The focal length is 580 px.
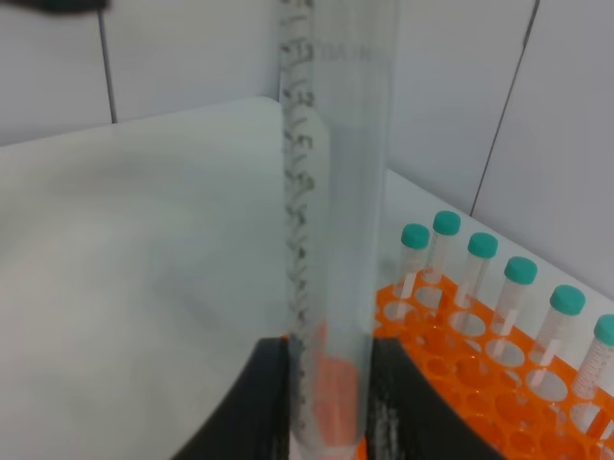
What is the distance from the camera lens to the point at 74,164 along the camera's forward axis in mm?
705

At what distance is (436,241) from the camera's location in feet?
1.56

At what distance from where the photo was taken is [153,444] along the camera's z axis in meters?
0.41

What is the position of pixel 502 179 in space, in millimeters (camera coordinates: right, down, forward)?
(228, -63, 673)

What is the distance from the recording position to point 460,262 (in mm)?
616

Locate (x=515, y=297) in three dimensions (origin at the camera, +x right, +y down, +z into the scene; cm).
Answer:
(15.9, 4.8, 44.0)

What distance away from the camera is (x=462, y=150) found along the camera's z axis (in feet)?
2.31

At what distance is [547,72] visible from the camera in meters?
0.59

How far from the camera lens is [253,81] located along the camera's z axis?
3.047ft

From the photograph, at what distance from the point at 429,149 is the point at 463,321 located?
322 millimetres

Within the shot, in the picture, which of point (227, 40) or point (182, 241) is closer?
point (182, 241)

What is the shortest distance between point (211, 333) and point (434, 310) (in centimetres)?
19.1

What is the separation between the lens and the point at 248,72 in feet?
2.99

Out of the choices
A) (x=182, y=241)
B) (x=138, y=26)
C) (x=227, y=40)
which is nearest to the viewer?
(x=182, y=241)

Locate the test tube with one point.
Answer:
(331,212)

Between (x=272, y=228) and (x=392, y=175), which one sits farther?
(x=392, y=175)

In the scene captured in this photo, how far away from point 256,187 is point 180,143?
0.14 meters

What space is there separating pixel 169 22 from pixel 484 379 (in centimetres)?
60.5
